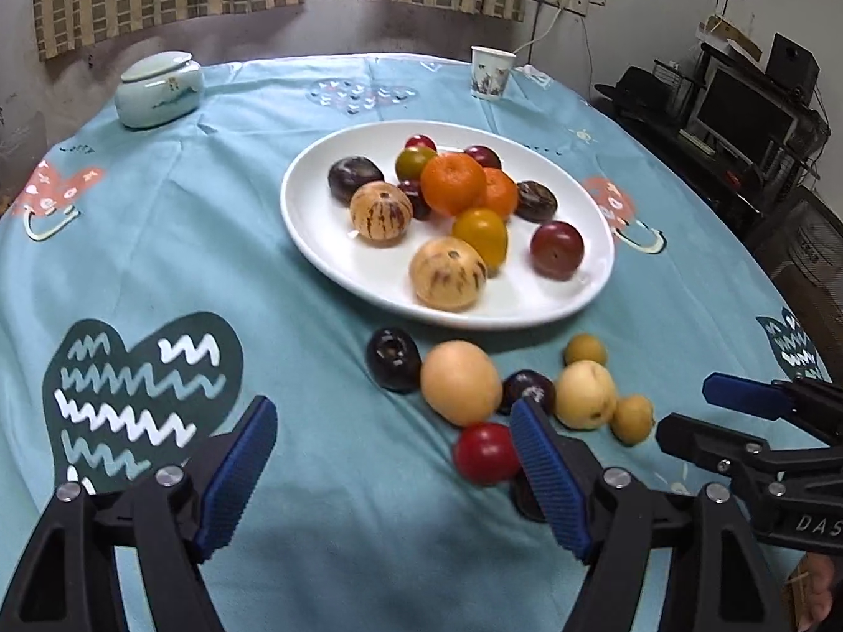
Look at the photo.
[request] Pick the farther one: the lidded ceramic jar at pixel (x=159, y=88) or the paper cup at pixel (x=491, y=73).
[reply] the paper cup
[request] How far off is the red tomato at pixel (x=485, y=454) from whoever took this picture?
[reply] 6.1 in
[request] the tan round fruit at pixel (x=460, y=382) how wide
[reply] 1.7 in
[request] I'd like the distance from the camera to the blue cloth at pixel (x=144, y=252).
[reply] 9.8 in
